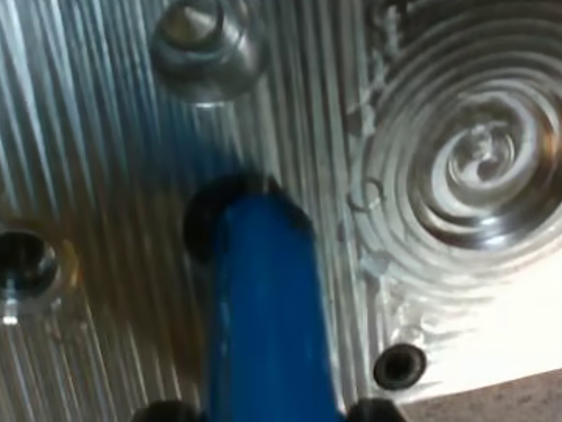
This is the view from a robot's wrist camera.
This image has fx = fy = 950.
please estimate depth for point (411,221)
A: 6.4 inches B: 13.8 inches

A

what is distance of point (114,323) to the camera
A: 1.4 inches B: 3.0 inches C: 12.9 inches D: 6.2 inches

D

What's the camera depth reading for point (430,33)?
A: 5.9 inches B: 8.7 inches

A

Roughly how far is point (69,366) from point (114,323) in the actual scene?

0.4 inches

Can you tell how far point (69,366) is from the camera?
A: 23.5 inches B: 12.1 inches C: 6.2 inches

C

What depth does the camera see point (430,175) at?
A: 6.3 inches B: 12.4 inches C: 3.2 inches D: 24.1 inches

A

